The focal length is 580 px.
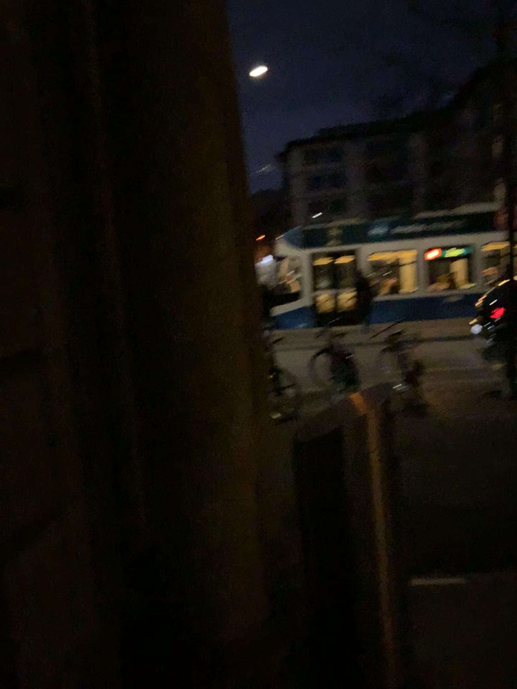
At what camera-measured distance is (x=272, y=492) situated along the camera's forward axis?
8.77 ft

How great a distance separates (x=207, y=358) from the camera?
6.17ft

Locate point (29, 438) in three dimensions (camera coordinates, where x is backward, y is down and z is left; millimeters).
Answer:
(-1798, 318, 711)

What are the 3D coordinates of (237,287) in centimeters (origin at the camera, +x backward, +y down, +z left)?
(-200, -17, 7)

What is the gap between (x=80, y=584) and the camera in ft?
6.70

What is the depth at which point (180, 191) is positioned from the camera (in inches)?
71.7

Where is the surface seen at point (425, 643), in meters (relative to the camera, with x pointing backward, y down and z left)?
(-2.21, 1.18, -0.65)

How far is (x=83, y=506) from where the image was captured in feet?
6.91

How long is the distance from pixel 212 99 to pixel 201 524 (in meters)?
1.41

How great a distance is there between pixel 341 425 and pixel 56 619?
1.13 metres

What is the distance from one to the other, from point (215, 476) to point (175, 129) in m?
1.13

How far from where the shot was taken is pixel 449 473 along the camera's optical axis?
4.61 metres

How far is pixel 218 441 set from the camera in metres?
1.91

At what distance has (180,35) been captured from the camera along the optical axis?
5.99 feet

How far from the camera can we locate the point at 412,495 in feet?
13.6
